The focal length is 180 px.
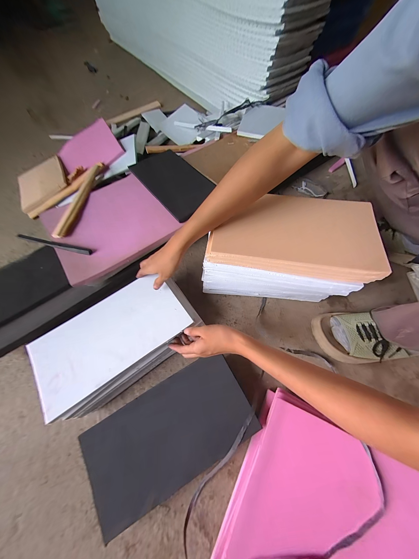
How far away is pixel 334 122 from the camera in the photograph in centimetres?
18.6

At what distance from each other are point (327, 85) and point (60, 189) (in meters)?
0.73

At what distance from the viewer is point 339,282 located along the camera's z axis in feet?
1.08

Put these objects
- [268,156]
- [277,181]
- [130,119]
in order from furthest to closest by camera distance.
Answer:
[130,119] > [277,181] > [268,156]

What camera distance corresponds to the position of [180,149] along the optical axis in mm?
653

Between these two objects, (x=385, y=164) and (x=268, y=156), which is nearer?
(x=268, y=156)

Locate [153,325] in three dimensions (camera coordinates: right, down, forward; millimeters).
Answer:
(-114, 93, 375)

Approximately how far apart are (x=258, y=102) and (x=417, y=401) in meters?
0.96

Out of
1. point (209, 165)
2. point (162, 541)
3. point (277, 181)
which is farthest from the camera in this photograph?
point (209, 165)

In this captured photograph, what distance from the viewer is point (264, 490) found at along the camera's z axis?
0.29 metres

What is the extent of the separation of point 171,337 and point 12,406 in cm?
37.3

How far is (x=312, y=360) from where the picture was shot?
40.4 cm

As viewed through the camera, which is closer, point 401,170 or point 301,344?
point 401,170

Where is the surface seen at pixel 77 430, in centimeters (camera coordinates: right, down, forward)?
(-26.3, 30.1, 36.8)

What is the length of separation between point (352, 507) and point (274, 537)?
12.4 cm

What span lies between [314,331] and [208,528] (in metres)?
0.39

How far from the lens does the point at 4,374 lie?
0.41 meters

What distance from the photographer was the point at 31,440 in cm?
35.9

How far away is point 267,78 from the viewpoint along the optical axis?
0.63 meters

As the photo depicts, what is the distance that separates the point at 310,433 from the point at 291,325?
0.658ft

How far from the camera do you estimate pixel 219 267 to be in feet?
1.17

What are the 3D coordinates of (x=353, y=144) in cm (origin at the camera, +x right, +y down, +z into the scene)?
(15.8, -14.8, 20.2)

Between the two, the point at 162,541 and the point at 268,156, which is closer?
the point at 268,156
